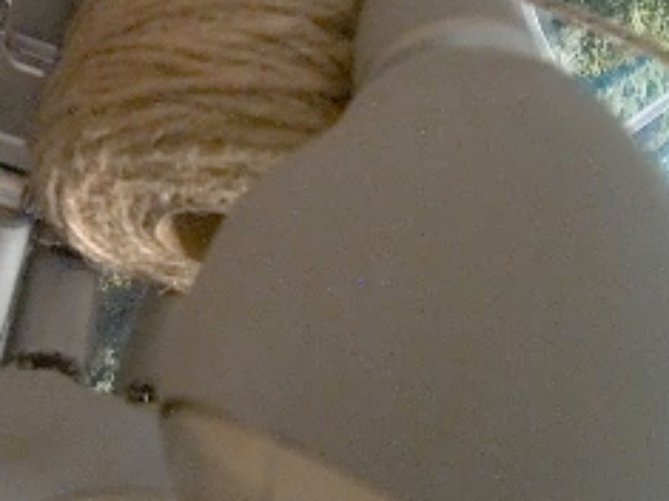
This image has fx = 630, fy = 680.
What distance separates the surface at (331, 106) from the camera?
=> The depth at the surface at (331, 106) is 9.5 cm.
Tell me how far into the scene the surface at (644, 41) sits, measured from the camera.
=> The image puts the surface at (644, 41) at a depth of 60.0 cm.
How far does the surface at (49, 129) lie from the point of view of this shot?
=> The surface at (49, 129) is at a depth of 9.5 cm.
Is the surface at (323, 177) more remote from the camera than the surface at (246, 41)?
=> no
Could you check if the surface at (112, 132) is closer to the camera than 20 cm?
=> yes
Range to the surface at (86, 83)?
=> Looking through the camera, the surface at (86, 83) is about 9.2 cm away.
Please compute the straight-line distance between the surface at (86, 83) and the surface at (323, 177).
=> The distance from the surface at (86, 83) to the surface at (323, 177) is 4.9 cm.
